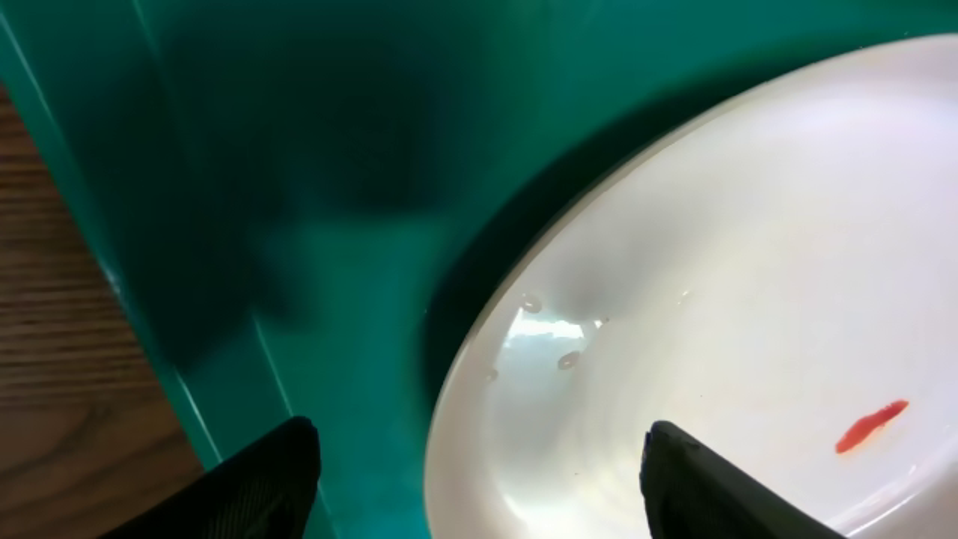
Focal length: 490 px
Q: Specify the displacement of the fingertips to the plate seen at x=719, y=285, resolved along the gripper's left-right, up-down and forward-back axes. [millimetres] Answer in a sentence.
A: The plate seen at x=719, y=285 is 59 millimeters right, 17 millimeters up and 34 millimeters forward.
